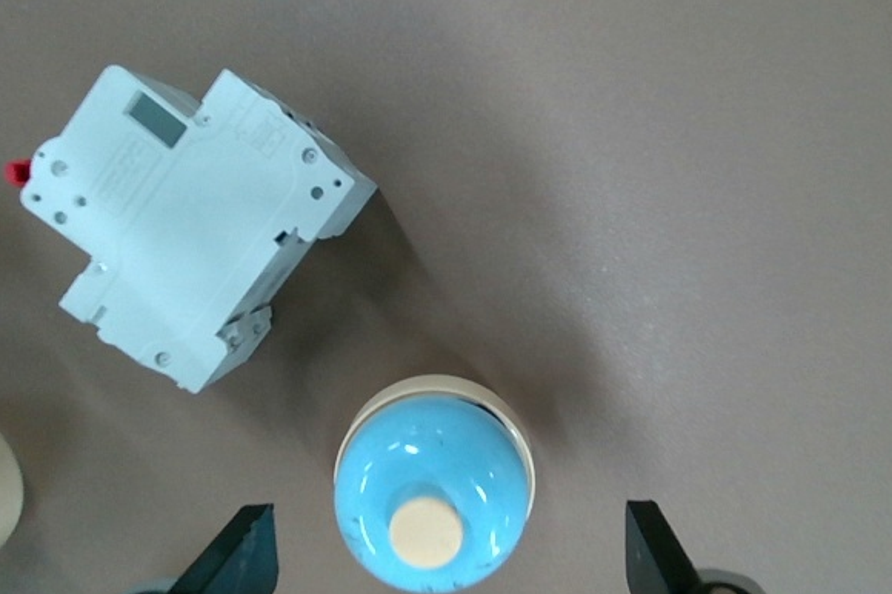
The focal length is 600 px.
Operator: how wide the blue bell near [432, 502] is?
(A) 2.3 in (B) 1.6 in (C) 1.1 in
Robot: A
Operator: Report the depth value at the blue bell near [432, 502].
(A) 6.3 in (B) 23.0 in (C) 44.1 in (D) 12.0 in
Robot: A
